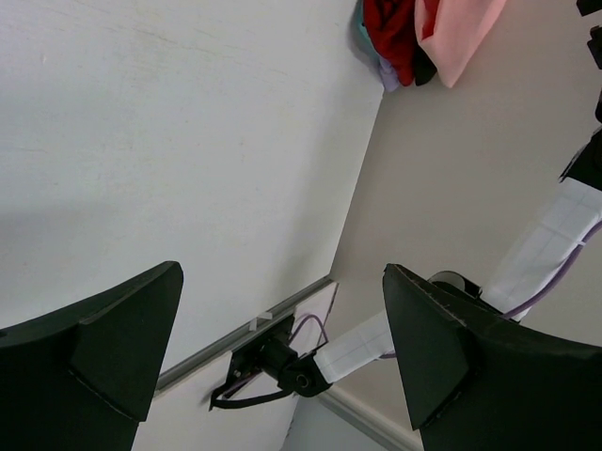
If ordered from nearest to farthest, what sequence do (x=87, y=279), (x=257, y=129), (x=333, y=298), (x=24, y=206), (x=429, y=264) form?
(x=24, y=206) → (x=87, y=279) → (x=257, y=129) → (x=429, y=264) → (x=333, y=298)

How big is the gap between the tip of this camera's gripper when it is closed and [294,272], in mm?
551

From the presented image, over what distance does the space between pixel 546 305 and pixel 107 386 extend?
78.2 centimetres

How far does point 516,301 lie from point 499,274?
37mm

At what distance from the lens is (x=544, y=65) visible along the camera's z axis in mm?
610

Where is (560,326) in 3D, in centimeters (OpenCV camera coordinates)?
(48.8, 17.9, 66.9)

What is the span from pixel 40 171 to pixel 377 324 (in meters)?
0.452

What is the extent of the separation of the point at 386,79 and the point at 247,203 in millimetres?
381

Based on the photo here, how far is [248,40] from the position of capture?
0.374 m

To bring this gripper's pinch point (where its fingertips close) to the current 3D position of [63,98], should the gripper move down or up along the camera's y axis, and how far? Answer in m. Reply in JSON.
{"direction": "up", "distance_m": 0.107}

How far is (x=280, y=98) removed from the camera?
0.454 m

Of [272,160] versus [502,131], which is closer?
[272,160]

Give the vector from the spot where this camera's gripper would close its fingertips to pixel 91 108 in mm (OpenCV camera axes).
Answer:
(-144, -106, 120)

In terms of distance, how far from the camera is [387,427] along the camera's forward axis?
882 millimetres

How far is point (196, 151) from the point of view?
0.371 m

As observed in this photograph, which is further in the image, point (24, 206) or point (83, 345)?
point (24, 206)

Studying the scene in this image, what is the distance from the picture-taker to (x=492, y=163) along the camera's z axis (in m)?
0.678

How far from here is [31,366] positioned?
6.7cm

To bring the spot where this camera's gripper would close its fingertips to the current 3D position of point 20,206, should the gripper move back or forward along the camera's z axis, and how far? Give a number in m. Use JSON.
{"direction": "forward", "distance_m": 0.105}

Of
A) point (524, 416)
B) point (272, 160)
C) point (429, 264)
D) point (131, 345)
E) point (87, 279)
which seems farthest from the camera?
point (429, 264)

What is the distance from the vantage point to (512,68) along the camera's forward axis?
0.634 meters

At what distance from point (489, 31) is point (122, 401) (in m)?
0.774

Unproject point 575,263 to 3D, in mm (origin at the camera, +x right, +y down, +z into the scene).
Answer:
(493, 60, 639)

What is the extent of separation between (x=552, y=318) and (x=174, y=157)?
71.2cm

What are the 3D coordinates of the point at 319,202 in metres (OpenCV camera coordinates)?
(0.046, -0.048, 0.666)

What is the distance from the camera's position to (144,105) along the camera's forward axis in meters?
0.304

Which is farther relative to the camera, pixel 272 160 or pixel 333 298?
pixel 333 298
